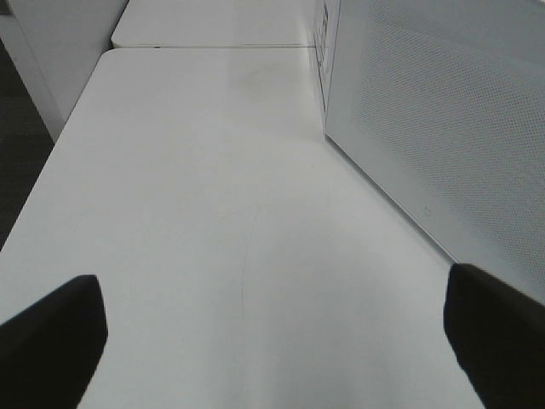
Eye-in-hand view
To reach the microwave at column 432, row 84, the hand has to go right.
Along where the gripper points, the separation between its tips and the microwave is 25.7 cm.
